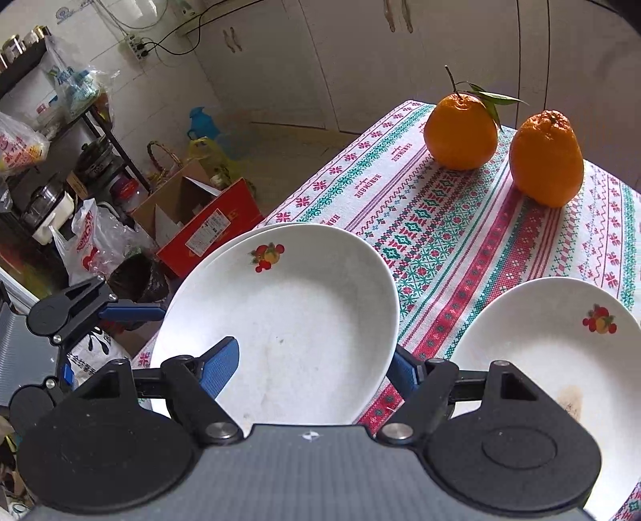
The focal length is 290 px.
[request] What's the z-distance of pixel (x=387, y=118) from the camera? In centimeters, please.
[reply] about 36.5 centimeters
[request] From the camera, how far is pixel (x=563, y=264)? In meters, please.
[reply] about 0.186 meters
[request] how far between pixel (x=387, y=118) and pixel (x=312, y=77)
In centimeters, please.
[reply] about 90.8 centimeters
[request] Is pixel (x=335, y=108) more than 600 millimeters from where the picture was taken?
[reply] yep
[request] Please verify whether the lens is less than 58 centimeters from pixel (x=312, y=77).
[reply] nope
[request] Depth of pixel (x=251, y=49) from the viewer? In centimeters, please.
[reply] about 105.9 centimeters
